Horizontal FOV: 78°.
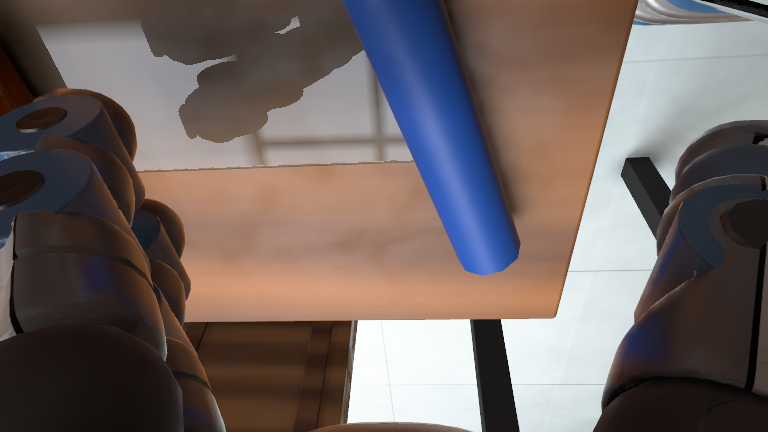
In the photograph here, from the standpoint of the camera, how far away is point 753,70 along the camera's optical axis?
920mm

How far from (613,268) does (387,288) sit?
4.168ft

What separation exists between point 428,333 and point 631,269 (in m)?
0.626

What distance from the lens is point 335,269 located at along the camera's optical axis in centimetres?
19.0

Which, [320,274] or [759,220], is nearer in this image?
[759,220]

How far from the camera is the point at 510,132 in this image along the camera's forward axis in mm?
146

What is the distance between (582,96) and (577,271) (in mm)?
1281

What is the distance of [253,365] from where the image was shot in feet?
2.034

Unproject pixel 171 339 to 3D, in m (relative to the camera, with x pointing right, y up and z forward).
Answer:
(-0.041, -0.024, 0.091)

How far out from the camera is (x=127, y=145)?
0.339 feet

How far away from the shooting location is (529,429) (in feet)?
6.353

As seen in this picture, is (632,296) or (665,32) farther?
(632,296)

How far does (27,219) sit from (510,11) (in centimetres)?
11.3

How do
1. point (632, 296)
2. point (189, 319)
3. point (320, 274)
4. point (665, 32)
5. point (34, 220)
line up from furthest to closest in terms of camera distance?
point (632, 296) > point (665, 32) > point (189, 319) > point (320, 274) > point (34, 220)

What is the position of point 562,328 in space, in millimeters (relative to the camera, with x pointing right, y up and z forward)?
(556, -350, 1484)

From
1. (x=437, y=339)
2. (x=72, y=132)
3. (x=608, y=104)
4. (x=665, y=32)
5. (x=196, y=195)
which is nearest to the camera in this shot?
(x=72, y=132)

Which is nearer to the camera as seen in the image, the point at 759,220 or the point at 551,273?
the point at 759,220

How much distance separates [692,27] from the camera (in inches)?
34.35

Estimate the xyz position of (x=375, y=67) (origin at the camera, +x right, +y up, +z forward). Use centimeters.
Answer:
(-0.2, 3.6, 11.6)

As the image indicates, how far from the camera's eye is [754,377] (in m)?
0.053

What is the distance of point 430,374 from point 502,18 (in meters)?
1.693

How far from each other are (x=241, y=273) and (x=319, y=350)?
1.504 feet

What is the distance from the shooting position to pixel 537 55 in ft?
0.425
